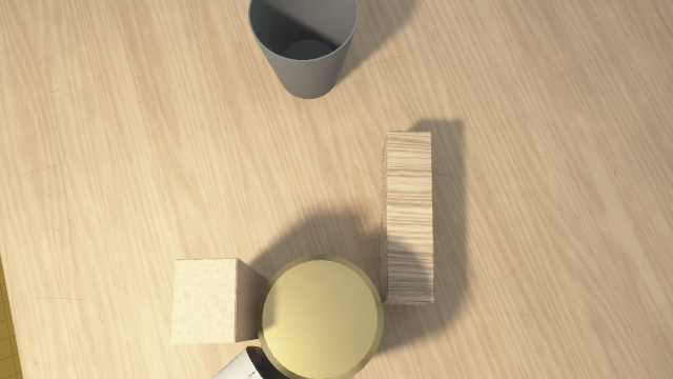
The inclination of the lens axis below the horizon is 75 degrees.
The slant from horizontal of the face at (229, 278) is 1 degree.
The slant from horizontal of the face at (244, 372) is 41 degrees.
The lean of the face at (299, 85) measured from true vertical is 9 degrees.
